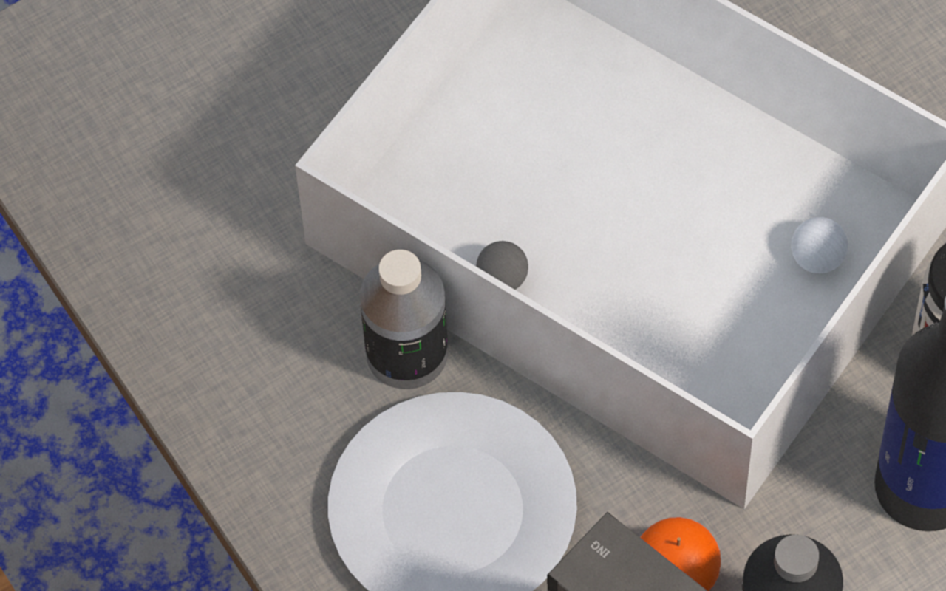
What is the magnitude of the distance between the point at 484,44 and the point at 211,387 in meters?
0.365

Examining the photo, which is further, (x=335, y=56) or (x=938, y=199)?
(x=335, y=56)

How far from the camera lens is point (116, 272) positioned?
8.526ft

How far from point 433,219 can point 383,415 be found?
0.177 metres

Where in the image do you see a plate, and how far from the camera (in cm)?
(452,498), 249.8 cm

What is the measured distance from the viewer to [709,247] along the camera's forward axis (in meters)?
2.594

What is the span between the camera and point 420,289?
8.056 ft

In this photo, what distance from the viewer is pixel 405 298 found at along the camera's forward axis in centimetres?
245.1

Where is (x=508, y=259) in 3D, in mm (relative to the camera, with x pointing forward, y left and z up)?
(2549, -27, 27)

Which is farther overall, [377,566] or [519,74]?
[519,74]

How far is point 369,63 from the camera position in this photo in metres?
2.683

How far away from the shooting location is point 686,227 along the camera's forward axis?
2603 mm

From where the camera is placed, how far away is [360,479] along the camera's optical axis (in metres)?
2.499

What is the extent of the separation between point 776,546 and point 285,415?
40.7 cm

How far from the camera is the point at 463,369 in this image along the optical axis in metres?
2.553

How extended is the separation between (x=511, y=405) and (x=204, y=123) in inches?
13.86

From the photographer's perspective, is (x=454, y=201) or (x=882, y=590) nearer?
(x=882, y=590)

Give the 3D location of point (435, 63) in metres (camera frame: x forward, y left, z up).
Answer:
(2.635, 0.029, 0.180)
